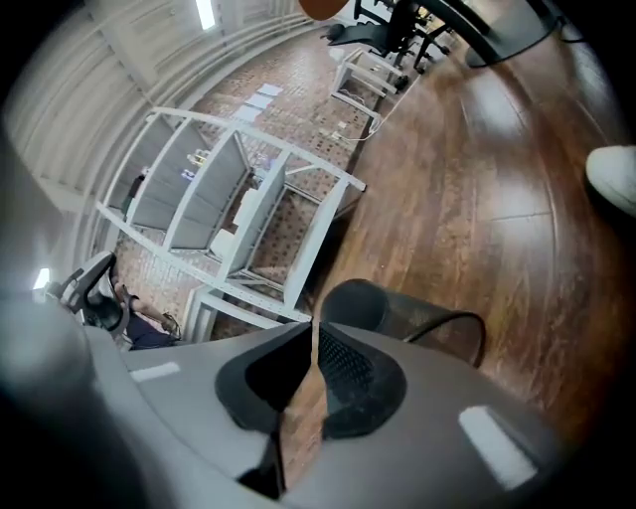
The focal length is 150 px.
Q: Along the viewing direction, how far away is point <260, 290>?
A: 137 cm
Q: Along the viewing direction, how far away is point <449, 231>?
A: 29 cm
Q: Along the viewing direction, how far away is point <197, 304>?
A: 75 cm
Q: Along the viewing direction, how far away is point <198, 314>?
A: 77 cm
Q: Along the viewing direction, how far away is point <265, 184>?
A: 81 cm
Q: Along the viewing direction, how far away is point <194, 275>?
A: 70 cm
